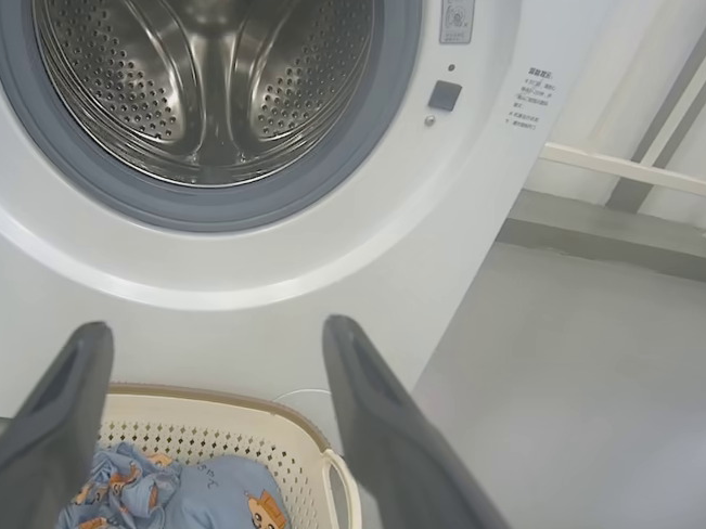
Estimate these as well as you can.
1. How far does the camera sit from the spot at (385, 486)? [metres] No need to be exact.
approximately 0.08 metres
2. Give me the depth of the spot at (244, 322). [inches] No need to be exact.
approximately 20 inches
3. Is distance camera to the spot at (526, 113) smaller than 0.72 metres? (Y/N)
Y
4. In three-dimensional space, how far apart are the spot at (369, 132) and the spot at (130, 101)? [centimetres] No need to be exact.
approximately 20 centimetres
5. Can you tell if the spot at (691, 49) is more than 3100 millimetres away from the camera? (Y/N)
N
